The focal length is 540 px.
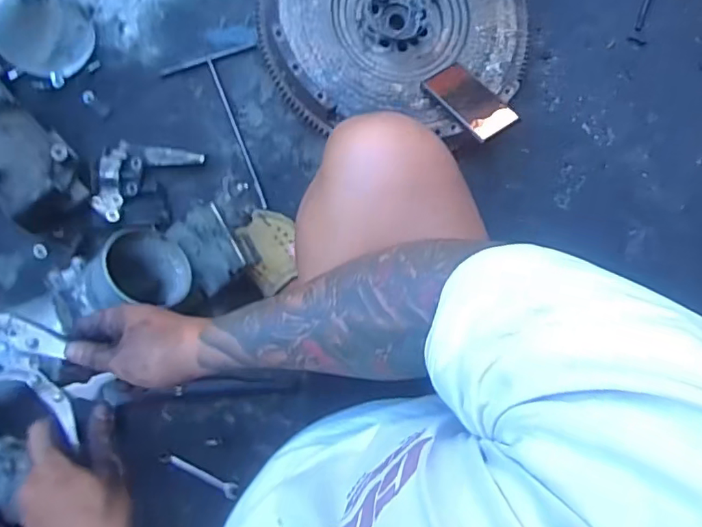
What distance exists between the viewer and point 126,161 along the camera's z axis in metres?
0.858

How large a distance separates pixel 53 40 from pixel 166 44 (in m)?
0.179

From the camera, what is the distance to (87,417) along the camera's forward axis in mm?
459

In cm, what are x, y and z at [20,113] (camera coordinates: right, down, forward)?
(-48.7, -22.2, 79.8)

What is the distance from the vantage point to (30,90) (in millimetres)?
848

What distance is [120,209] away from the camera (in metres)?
0.846

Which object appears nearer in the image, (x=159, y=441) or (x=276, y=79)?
(x=159, y=441)

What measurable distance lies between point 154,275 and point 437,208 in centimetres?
46.7

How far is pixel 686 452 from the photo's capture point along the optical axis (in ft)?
0.632

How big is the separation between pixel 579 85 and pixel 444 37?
0.278m

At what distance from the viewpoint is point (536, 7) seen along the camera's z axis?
3.374 ft

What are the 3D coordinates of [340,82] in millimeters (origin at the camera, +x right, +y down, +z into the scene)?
(-18, -299, 894)

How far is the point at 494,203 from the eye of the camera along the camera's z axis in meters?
0.974

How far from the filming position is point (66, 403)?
453 millimetres

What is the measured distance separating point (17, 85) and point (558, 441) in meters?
0.933

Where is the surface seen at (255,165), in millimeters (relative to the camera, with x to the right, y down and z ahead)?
(-162, -165, 918)

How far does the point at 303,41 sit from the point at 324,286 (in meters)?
0.601

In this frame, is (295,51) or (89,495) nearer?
(89,495)

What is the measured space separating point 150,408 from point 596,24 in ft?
3.433

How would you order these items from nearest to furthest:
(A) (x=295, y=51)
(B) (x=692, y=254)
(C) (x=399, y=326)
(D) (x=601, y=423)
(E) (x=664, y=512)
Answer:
(E) (x=664, y=512)
(D) (x=601, y=423)
(C) (x=399, y=326)
(A) (x=295, y=51)
(B) (x=692, y=254)

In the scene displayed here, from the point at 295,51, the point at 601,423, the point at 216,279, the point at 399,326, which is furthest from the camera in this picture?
the point at 295,51

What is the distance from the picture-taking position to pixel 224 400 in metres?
0.842

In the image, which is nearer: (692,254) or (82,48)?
(82,48)
